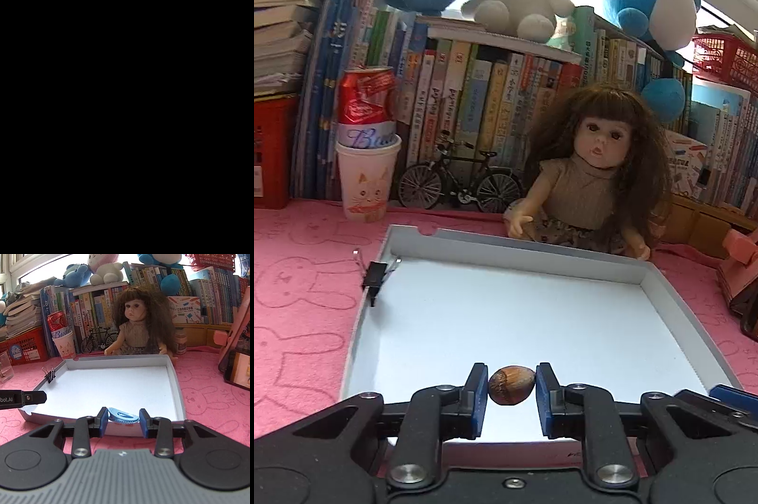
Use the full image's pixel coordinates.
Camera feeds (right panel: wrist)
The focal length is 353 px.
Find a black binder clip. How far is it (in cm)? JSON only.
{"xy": [376, 278], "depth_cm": 25.2}
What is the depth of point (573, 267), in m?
0.384
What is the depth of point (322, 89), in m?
0.335
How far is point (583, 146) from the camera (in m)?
0.375
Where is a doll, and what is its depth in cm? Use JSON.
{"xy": [592, 179], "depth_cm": 39.9}
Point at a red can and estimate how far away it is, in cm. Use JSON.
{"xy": [367, 98], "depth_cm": 30.0}
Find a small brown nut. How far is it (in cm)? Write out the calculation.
Pixel: (510, 385)
Edges: (512, 365), (512, 406)
Apparent span = 406 - 365 = 41 px
Real span ~ 1.8 cm
Distance = focal length * real span / apparent span = 353 * 1.8 / 41 = 15.5 cm
